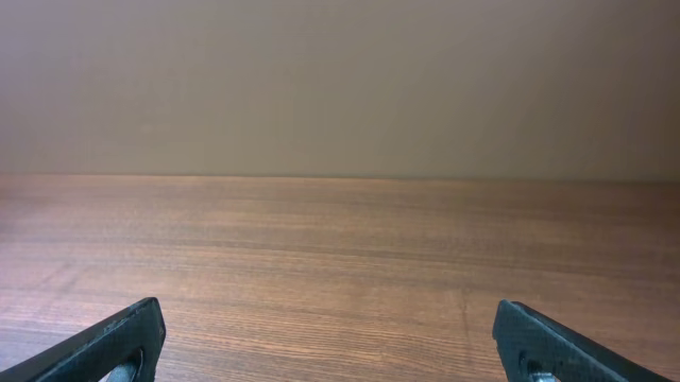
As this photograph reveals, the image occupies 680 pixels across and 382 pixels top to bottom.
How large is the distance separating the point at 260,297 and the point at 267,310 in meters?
0.022

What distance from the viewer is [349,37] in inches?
20.55

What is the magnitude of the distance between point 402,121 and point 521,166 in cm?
21.6

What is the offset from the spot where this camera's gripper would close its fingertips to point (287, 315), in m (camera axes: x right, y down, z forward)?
(-0.049, 0.089, 0.244)

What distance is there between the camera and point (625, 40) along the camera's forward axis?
473mm

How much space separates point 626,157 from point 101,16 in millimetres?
881

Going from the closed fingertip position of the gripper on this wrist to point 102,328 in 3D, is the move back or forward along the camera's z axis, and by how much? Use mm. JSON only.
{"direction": "back", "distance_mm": 23}

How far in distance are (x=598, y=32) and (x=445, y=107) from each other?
22.2cm

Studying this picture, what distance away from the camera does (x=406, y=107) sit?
1.840 ft

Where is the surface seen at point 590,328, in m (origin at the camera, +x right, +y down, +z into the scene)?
(0.228, 0.125, 0.308)

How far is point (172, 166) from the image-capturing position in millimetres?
679

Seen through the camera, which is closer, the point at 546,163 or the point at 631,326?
the point at 631,326

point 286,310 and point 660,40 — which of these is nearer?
point 286,310

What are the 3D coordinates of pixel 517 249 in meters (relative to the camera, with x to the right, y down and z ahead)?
(0.219, 0.073, 0.415)

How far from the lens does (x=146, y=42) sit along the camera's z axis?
0.569m

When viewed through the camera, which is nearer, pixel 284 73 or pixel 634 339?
pixel 634 339

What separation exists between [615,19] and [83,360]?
64.1cm

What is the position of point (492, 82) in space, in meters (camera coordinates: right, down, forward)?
(0.238, -0.165, 0.524)

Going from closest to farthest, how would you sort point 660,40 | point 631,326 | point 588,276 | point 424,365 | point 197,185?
point 424,365 → point 631,326 → point 588,276 → point 660,40 → point 197,185

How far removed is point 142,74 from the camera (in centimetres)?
59.6

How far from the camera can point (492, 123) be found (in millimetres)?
553

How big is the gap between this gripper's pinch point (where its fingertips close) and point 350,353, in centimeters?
22.9

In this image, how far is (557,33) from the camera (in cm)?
48.0

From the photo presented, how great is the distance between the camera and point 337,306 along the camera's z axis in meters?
0.348

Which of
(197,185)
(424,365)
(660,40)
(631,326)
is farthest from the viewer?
(197,185)

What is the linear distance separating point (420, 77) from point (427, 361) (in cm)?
40.7

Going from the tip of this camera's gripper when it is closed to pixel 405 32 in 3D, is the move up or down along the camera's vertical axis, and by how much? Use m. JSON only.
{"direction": "up", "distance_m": 0.268}
